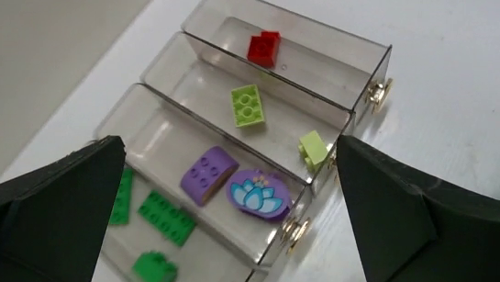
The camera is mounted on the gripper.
- What's the depth to the green lego at 172,220 (centimetres)?
- 37.6 centimeters
- Is the green lego at 172,220's width under 5 centimeters? (yes/no)
- yes
- Guess the length of the purple lego at 206,176. Answer in centimetres.
- 6.0 centimeters
- Looking at the purple lego at 206,176, how wide is it (centimetres)?
- 3.9 centimeters
- Guess how far the purple lego at 206,176 is from the lens. Answer in centimetres.
- 37.6 centimeters
- Tell me the distance between the green lego at 172,220 and the purple lego at 206,176. Answer in centimetres.
- 5.9 centimeters
